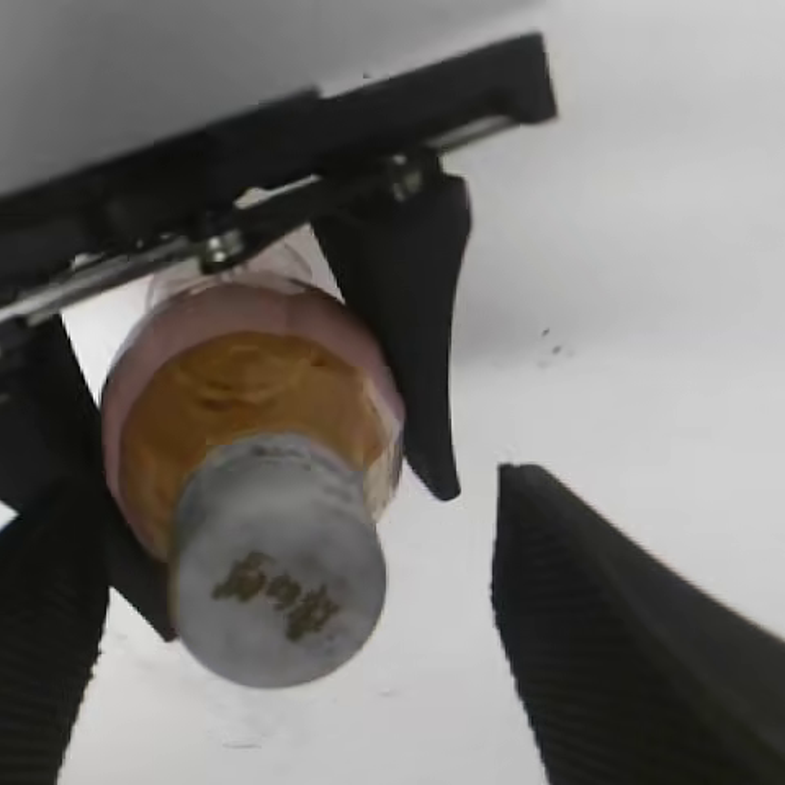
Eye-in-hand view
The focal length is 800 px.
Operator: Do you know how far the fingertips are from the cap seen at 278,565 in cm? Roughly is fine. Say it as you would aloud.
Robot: Three centimetres
